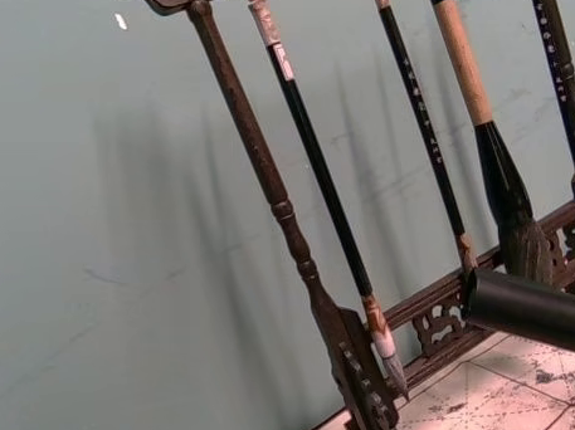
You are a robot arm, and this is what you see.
How far off is the spot at pixel (193, 214) from the spot at pixel (559, 421) (centimeters)?
It comes to 26.5 cm.
Can you measure the spot at pixel (481, 146) to the spot at pixel (24, 319) (centimeters)?
It comes to 31.8 cm.
Is it the case that the spot at pixel (481, 146) lies farther from the camera than the spot at pixel (493, 106)? Return a boolean.
false
Give the depth of the spot at pixel (24, 319) relative to the camera. I need it in centimeters.
About 32.5 cm.
